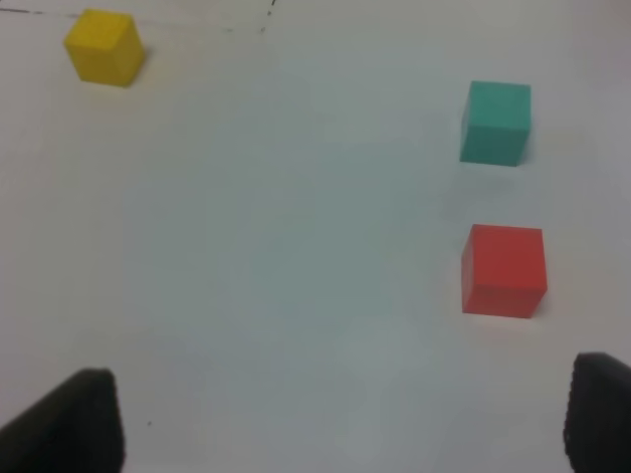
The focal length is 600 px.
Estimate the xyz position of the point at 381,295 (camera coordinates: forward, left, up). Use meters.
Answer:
(0.361, -0.039, -0.035)

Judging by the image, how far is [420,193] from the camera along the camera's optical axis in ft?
1.324

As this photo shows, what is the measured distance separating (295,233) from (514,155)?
15.6 centimetres

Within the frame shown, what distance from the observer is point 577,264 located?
370mm

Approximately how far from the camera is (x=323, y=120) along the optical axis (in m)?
0.443

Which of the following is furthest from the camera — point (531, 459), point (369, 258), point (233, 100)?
point (233, 100)

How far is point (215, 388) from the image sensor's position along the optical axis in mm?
331

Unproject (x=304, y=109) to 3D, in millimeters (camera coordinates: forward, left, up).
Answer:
(449, 8, 94)

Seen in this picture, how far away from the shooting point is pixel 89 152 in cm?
43.2

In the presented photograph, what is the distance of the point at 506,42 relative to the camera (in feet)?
1.587

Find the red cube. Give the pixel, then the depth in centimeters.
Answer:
[503,269], 33.6 centimeters

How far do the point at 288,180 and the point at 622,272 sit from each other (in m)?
0.215

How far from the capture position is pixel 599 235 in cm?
38.1

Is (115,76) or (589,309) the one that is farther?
(115,76)

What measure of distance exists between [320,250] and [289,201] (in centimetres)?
4.4

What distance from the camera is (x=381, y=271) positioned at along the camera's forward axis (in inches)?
14.58

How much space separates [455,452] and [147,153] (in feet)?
0.922

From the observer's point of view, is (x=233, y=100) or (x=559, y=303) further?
(x=233, y=100)
